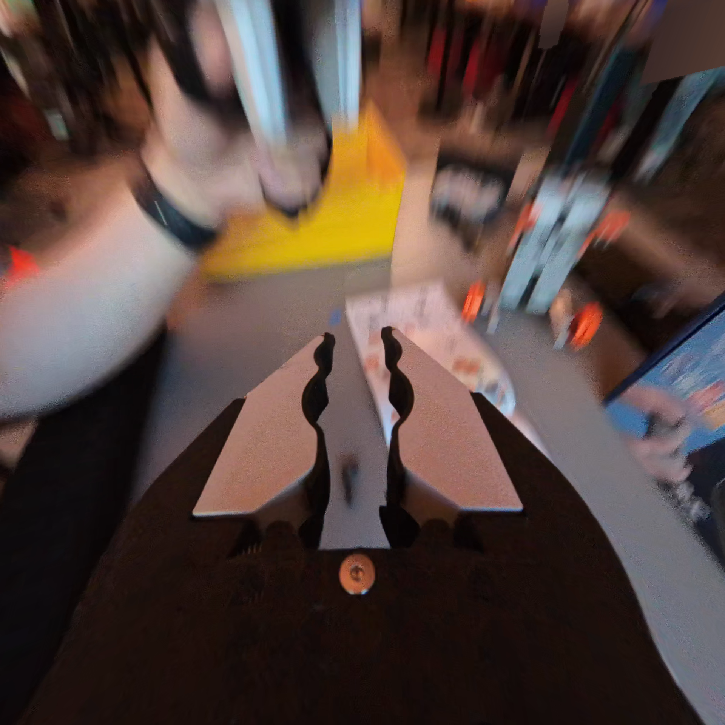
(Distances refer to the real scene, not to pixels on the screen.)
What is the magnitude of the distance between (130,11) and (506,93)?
10.408 feet

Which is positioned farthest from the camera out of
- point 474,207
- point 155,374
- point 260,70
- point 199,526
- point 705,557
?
point 474,207

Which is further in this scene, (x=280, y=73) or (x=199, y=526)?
(x=280, y=73)

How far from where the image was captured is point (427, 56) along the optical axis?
3780 millimetres

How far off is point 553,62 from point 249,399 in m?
3.353

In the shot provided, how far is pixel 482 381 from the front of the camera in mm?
286

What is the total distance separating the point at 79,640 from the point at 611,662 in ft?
0.253

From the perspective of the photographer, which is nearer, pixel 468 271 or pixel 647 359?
pixel 647 359

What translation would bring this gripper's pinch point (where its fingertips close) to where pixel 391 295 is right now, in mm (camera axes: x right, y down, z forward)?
(38, -71, 229)

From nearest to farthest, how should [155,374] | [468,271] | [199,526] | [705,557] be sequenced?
[199,526] < [705,557] < [155,374] < [468,271]

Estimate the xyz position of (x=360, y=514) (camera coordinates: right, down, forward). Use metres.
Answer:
(-0.001, 0.119, 0.238)

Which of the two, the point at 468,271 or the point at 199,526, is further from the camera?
the point at 468,271

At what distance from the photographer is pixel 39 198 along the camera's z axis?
2.078 metres

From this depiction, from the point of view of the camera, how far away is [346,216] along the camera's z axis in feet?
1.234

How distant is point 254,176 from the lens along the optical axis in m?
0.197

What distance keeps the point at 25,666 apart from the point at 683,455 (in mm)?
444

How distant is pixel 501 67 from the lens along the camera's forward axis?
286.0 centimetres

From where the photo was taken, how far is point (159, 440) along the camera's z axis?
0.281 meters

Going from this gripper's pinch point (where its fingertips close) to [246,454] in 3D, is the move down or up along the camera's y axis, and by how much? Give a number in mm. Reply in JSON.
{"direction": "down", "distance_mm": 36}

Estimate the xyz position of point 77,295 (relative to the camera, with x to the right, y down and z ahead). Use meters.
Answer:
(-0.214, -0.050, 0.229)

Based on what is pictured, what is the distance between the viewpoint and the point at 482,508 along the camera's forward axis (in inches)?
2.52

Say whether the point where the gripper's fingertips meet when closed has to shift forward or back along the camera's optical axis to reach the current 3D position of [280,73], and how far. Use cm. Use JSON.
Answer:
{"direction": "back", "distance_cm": 4.1}

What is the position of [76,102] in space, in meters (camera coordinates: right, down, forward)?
(-2.279, -2.077, 2.427)

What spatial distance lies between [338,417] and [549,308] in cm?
27.9

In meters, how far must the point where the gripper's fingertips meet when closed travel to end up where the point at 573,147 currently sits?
0.541

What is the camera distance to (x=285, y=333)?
1.161 feet

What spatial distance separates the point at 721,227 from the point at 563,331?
7.496 ft
